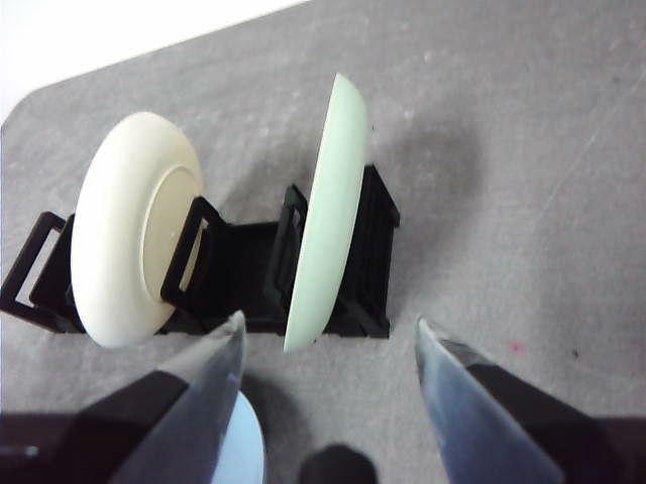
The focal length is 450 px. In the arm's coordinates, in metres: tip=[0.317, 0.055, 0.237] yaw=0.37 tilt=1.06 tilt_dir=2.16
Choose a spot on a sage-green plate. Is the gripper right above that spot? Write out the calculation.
Sage-green plate: at (329, 212)
Going straight down, the gripper lands at: (449, 472)
Error right in the image: about -0.022 m
Error up in the image: about 0.096 m
Image right, in the arm's axes = (cos(yaw), sin(yaw)) = (cos(0.37), sin(0.37)) = (0.932, 0.362)
Image up, in the arm's axes = (-sin(yaw), cos(yaw)) = (-0.362, 0.932)
Move = error right * image right + error up * image up = -0.022 * (0.932, 0.362) + 0.096 * (-0.362, 0.932) = (-0.055, 0.082) m
New position = tip + move = (0.317, 0.055) + (-0.055, 0.082) = (0.262, 0.137) m
Distance to move = sqrt((-0.055)^2 + 0.082^2) = 0.099 m
Lined up (within 0.02 m)? 0.099 >= 0.02, so no
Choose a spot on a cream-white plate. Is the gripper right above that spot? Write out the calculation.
Cream-white plate: at (131, 226)
Going straight down, the gripper lands at: (449, 472)
Error right in the image: about -0.173 m
Error up in the image: about 0.138 m
Image right, in the arm's axes = (cos(yaw), sin(yaw)) = (cos(0.37), sin(0.37)) = (0.932, 0.362)
Image up, in the arm's axes = (-sin(yaw), cos(yaw)) = (-0.362, 0.932)
Move = error right * image right + error up * image up = -0.173 * (0.932, 0.362) + 0.138 * (-0.362, 0.932) = (-0.211, 0.066) m
New position = tip + move = (0.317, 0.055) + (-0.211, 0.066) = (0.106, 0.121) m
Distance to move = sqrt((-0.211)^2 + 0.066^2) = 0.221 m
Lined up (within 0.02 m)? 0.221 >= 0.02, so no
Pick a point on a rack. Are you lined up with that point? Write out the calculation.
Rack: at (236, 271)
Going straight down, the gripper lands at: (449, 472)
Error right in the image: about -0.180 m
Error up in the image: about 0.190 m
Image right, in the arm's axes = (cos(yaw), sin(yaw)) = (cos(0.37), sin(0.37)) = (0.932, 0.362)
Image up, in the arm's axes = (-sin(yaw), cos(yaw)) = (-0.362, 0.932)
Move = error right * image right + error up * image up = -0.180 * (0.932, 0.362) + 0.190 * (-0.362, 0.932) = (-0.237, 0.112) m
New position = tip + move = (0.317, 0.055) + (-0.237, 0.112) = (0.080, 0.167) m
Distance to move = sqrt((-0.237)^2 + 0.112^2) = 0.262 m
Lined up (within 0.02 m)? 0.262 >= 0.02, so no
